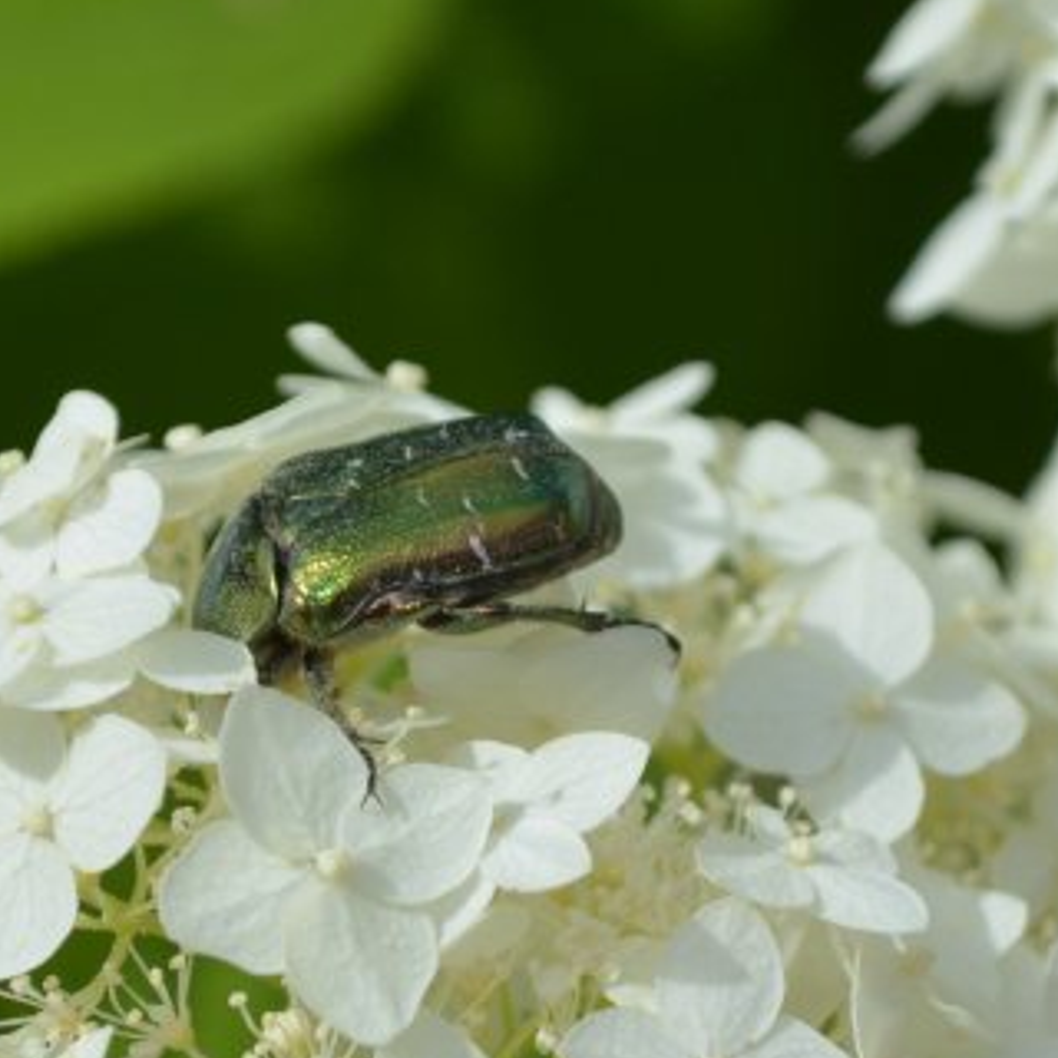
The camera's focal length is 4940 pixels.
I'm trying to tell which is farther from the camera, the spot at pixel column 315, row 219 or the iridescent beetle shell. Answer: spot at pixel column 315, row 219
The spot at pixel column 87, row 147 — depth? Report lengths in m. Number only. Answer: 0.255
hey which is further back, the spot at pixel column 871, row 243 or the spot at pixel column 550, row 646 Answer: spot at pixel column 871, row 243
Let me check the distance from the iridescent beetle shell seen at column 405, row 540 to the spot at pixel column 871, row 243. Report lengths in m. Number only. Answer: 0.102
